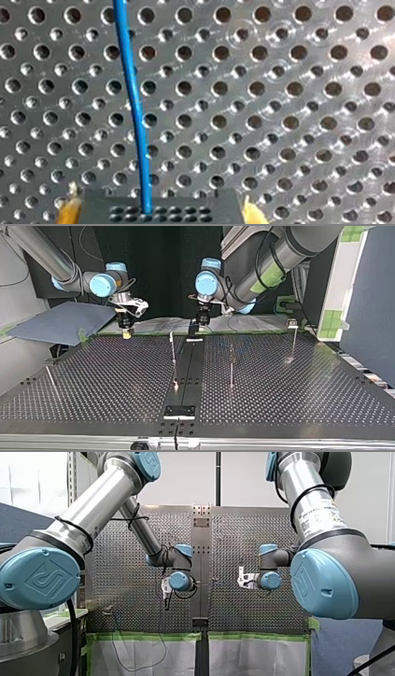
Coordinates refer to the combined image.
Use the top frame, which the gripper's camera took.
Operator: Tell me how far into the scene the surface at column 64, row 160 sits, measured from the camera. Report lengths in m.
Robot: 0.292 meters
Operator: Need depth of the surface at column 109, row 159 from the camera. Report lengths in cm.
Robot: 29.0 centimeters
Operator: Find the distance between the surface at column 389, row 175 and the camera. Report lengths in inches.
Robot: 11.3 inches
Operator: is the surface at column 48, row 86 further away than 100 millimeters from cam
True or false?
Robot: true
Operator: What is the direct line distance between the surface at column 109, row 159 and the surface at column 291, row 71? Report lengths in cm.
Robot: 11.8 centimeters
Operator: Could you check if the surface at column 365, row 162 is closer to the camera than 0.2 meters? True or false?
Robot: false
